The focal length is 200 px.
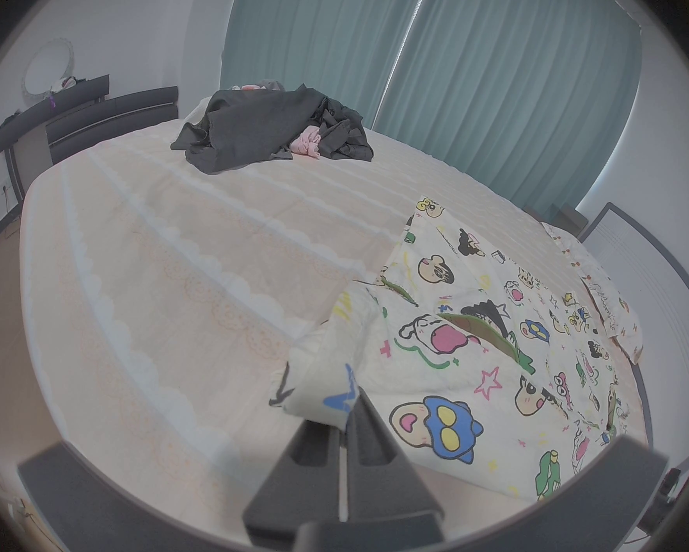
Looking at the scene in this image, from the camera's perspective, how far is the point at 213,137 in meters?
0.219

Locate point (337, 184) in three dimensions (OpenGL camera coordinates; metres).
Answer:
(-0.011, 0.143, -0.300)

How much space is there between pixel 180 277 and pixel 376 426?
149mm

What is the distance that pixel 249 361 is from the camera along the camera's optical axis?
0.098m

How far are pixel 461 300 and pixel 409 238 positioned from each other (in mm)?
92

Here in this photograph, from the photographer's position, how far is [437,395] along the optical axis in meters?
0.095

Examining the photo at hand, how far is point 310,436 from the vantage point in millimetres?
59

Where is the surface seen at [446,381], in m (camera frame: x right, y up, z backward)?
(0.059, -0.060, -0.100)

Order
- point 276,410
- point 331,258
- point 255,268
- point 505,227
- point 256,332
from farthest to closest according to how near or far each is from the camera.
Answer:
point 505,227 → point 331,258 → point 255,268 → point 256,332 → point 276,410

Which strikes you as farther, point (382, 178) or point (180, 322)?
point (382, 178)

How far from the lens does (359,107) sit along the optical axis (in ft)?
4.047

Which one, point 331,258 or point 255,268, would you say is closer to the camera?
point 255,268

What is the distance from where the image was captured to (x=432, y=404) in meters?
0.091

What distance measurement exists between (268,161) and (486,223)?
1.581 feet

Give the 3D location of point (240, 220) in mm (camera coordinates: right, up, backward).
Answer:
(-100, 54, -179)

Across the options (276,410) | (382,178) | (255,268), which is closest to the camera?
(276,410)

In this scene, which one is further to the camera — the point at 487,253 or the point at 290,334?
the point at 487,253

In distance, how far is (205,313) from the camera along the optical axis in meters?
0.108

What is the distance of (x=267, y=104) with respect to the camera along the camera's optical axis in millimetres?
274

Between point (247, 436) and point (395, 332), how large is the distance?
0.095m

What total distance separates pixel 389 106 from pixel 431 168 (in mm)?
908

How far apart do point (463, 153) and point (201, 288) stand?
166.7 centimetres

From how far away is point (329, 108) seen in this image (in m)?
0.390
